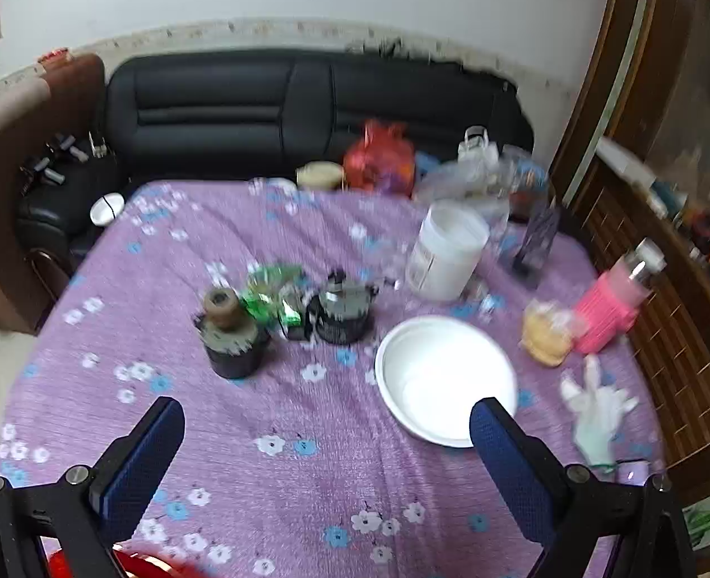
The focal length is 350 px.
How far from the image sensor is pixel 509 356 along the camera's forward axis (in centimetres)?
41.0

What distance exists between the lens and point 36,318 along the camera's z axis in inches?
39.14

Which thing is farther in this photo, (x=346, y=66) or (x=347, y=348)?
(x=346, y=66)

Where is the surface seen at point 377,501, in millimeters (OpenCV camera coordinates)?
(25, 194, 273)

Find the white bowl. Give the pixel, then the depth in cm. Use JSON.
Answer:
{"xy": [444, 376], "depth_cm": 36.1}

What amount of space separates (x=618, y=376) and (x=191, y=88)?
1.519 metres

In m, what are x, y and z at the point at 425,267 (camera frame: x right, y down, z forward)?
(0.087, -0.026, 0.420)

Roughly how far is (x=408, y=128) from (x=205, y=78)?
0.817 m

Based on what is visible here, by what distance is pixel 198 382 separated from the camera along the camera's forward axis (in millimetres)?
323

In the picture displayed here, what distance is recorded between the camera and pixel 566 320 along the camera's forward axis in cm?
41.5

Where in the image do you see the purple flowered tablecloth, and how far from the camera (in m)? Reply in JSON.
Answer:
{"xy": [307, 483], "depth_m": 0.276}

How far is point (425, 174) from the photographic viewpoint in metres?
1.111

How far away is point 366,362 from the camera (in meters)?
0.365

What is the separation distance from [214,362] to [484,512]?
31.4cm

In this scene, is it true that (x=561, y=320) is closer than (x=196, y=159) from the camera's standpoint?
Yes

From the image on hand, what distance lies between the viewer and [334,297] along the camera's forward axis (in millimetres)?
361

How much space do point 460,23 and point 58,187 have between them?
1731mm

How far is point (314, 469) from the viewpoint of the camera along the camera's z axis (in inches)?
11.24
